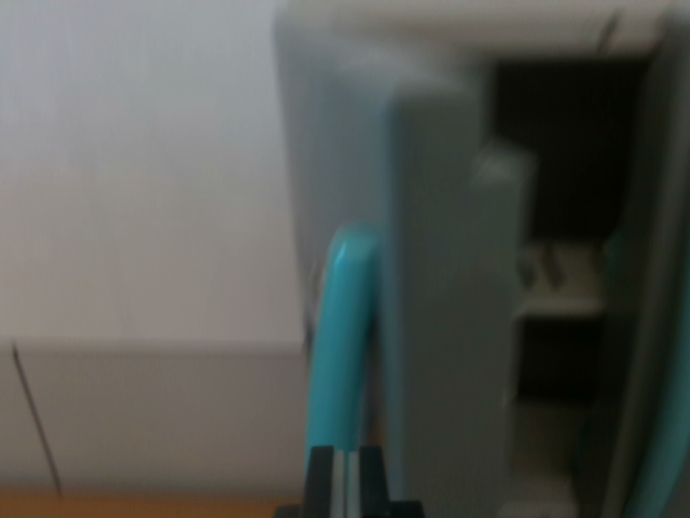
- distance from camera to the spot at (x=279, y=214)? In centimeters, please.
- 50.4 centimeters
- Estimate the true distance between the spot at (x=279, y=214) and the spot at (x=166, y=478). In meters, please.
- 0.308 meters
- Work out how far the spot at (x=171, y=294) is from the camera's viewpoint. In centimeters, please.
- 54.2 centimeters
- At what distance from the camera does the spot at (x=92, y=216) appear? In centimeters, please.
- 51.1 centimeters
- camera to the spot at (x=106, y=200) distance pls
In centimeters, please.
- 50.3 centimeters
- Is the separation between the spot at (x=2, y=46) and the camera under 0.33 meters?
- no
